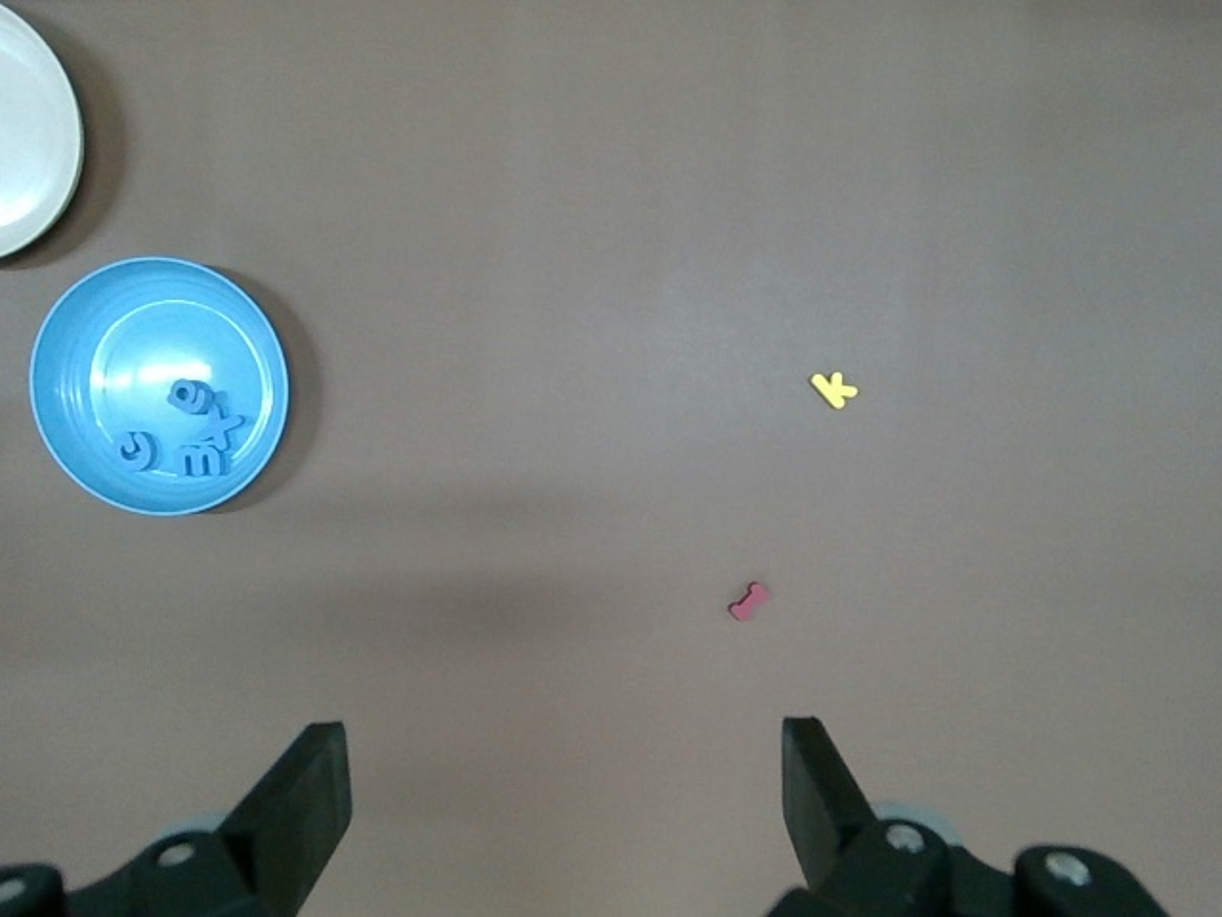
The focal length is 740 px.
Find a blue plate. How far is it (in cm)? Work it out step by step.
Pixel: (96, 325)
Edge pixels: (159, 256), (159, 514)
Size in the image = 514 - 256 = 258 px
Actual size ≈ 19.9 cm
Depth = focal length × actual size / size in the image = 740 × 19.9 / 258 = 57.1 cm
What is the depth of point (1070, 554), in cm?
60.2
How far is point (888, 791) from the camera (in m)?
0.614
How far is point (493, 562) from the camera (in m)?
0.599
